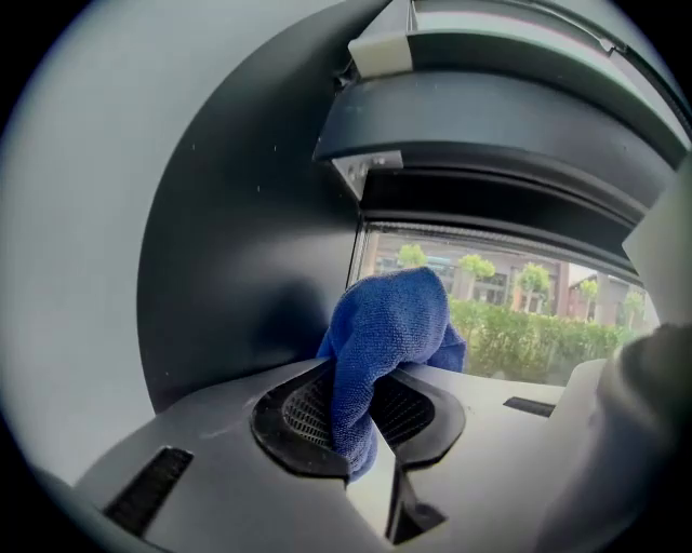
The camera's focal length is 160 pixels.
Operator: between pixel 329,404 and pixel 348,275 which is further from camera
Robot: pixel 348,275
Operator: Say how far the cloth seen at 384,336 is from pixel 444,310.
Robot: 3.3 cm
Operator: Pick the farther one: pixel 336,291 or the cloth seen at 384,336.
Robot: pixel 336,291
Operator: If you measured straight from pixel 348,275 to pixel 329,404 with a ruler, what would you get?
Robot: 9.4 cm
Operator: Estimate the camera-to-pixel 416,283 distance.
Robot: 6.9 cm
